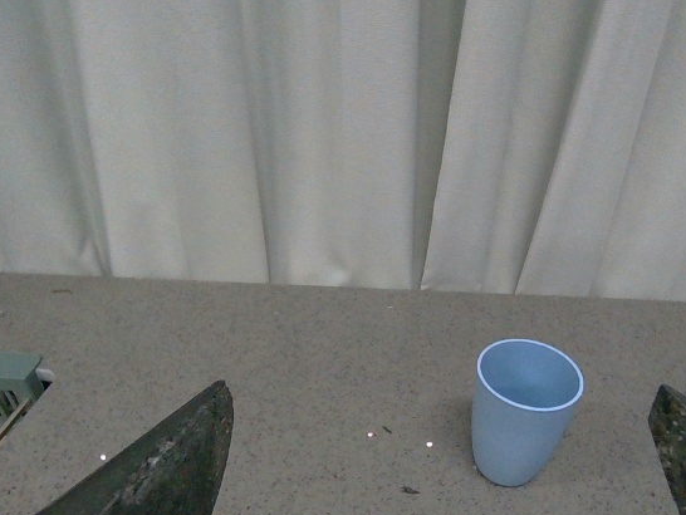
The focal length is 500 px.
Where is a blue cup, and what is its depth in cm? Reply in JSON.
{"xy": [525, 408], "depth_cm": 33.7}
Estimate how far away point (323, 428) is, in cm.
45.0
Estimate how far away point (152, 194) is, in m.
0.585
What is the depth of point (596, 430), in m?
0.469
